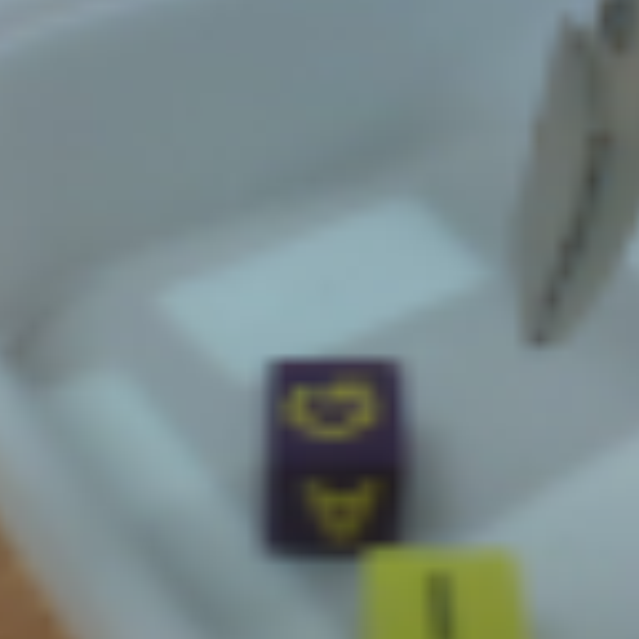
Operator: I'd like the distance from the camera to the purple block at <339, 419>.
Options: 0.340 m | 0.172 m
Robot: 0.340 m
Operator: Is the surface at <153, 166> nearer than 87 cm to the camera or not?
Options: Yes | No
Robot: Yes
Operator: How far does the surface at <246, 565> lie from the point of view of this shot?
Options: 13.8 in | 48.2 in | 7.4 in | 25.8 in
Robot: 13.8 in
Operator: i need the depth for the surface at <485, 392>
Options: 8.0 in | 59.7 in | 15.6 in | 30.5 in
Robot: 15.6 in
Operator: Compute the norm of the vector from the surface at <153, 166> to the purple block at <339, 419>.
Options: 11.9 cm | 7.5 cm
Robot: 11.9 cm
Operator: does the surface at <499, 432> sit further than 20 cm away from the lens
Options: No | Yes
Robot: Yes
